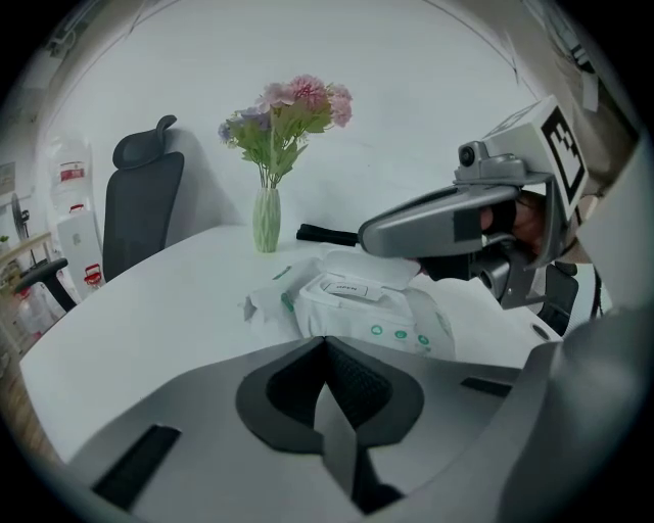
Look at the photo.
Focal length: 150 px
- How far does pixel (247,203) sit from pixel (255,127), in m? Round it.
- 0.31 meters.
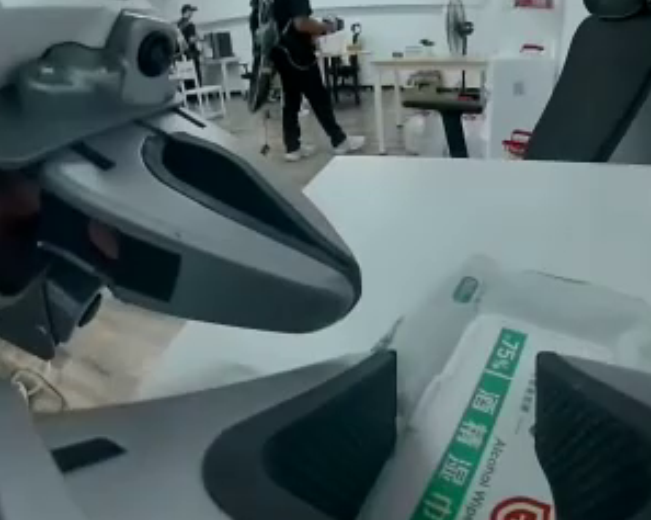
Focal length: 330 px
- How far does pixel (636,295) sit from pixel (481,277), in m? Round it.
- 0.11 meters.
